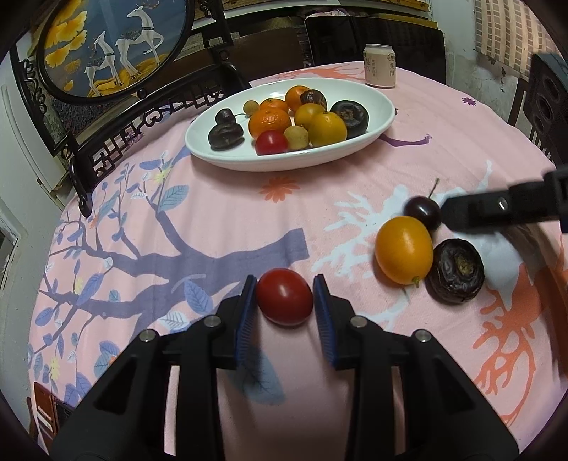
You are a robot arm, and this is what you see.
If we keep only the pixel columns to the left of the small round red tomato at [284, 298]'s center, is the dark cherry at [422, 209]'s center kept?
No.

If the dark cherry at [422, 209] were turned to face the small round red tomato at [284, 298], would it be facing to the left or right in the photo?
Left.

